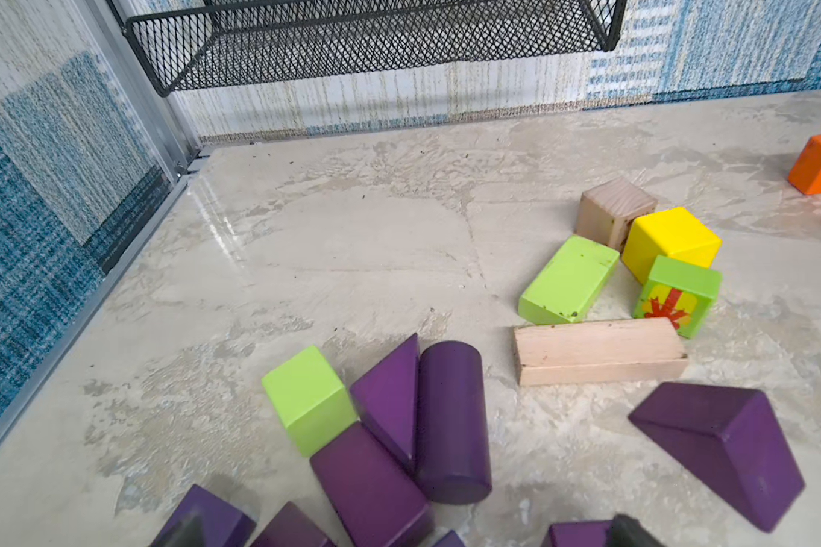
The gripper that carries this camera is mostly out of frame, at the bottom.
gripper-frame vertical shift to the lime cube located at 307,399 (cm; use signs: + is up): -2.6
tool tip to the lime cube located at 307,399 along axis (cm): 7.7
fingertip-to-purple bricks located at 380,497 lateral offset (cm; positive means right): -1.0
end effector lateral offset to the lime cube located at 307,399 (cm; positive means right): -4.3
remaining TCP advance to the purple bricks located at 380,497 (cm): 4.5
